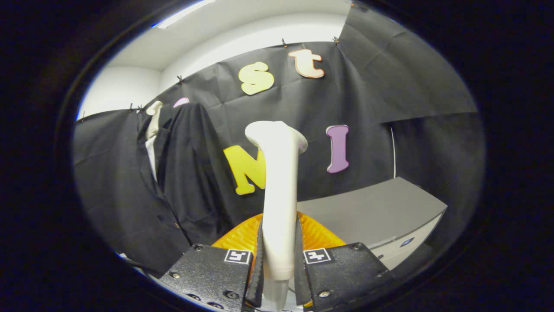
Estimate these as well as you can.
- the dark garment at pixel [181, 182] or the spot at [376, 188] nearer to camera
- the dark garment at pixel [181, 182]
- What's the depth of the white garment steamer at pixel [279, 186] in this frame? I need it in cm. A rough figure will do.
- about 12 cm
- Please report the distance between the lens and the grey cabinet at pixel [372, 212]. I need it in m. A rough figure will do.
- about 0.30 m
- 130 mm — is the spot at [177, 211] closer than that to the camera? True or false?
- false
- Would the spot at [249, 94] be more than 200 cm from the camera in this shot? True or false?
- false
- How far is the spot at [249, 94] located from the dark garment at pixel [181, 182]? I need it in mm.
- about 613 mm
